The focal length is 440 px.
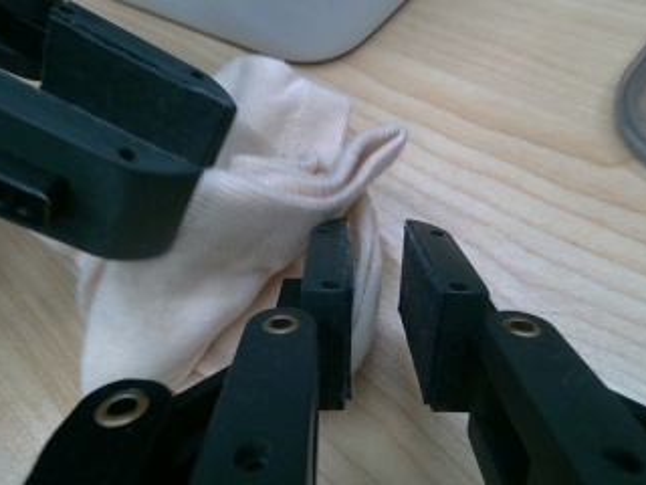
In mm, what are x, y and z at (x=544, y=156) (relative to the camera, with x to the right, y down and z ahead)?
(75, -29, 146)

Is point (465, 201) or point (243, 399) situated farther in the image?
point (465, 201)

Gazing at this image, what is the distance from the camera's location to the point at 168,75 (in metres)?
0.08

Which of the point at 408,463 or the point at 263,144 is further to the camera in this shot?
the point at 263,144

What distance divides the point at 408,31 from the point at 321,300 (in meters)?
0.16

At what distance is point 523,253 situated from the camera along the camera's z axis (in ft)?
0.42

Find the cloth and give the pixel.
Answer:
(247, 225)

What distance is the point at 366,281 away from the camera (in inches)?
3.92

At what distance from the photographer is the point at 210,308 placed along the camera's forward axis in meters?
0.10

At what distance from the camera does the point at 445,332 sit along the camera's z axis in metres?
0.07

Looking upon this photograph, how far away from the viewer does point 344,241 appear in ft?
0.30

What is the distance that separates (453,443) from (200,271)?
7.2 centimetres

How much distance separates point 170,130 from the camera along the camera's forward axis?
3.40 inches

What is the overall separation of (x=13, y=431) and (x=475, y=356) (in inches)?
4.92

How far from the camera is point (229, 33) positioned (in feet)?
0.64

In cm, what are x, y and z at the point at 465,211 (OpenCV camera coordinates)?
(4.6, -1.0, 13.9)

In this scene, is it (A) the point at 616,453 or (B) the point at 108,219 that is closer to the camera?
(A) the point at 616,453

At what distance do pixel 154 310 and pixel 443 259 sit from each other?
6.0 cm
